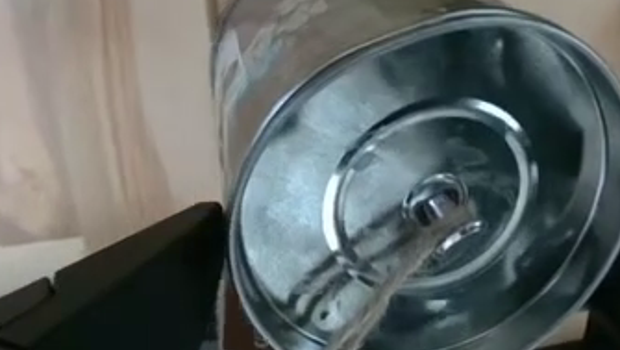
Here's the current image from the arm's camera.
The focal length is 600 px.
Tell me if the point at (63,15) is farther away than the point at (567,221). Yep.
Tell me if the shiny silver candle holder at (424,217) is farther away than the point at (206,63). Nope.
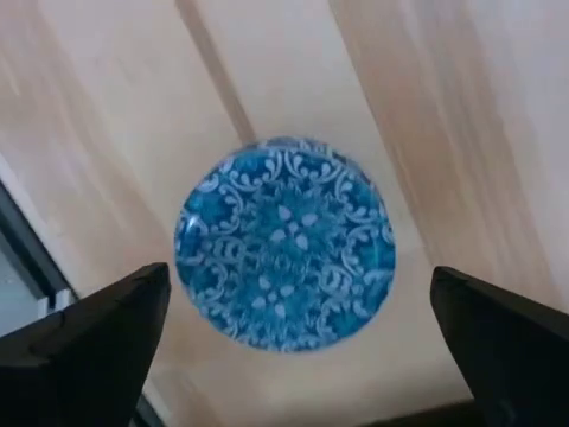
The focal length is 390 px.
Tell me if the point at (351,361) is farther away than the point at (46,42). Yep.
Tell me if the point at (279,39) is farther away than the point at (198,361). Nope.
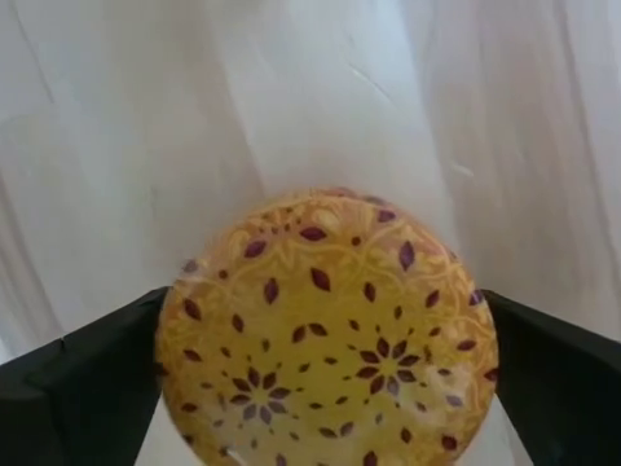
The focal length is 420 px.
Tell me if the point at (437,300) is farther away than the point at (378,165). Nope.
